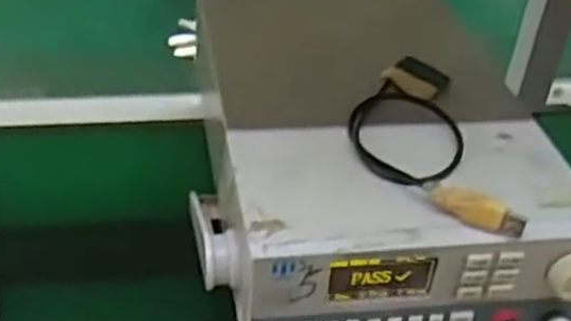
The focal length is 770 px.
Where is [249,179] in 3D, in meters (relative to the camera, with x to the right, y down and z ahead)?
(-0.022, 0.011, 0.472)

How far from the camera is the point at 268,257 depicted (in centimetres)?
42.0

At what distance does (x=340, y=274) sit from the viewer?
17.48 inches

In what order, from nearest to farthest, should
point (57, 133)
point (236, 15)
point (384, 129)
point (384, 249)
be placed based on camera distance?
point (384, 249) → point (384, 129) → point (236, 15) → point (57, 133)

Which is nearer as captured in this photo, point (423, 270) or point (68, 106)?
point (423, 270)

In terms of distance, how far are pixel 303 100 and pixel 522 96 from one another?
0.348m

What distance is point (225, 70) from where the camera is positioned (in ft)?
2.214

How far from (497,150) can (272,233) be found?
0.555 ft

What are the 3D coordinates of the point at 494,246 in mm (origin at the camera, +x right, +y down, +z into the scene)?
(118, 49, 446)

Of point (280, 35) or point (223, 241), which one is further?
point (280, 35)

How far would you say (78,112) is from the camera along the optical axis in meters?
0.899

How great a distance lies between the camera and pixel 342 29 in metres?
0.674

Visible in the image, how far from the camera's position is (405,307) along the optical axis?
466mm

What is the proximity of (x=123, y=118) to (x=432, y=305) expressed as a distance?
0.555 meters

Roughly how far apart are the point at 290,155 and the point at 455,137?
0.355 ft

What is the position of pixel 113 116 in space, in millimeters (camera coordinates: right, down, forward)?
(-208, -53, 921)

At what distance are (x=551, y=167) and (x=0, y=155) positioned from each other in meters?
0.579

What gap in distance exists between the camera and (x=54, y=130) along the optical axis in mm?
888

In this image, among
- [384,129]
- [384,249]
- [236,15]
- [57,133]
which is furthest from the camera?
[57,133]

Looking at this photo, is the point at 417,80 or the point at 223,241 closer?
the point at 223,241

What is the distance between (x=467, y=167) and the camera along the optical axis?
491 mm

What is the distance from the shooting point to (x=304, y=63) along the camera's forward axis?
26.70 inches

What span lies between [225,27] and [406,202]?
0.930 feet
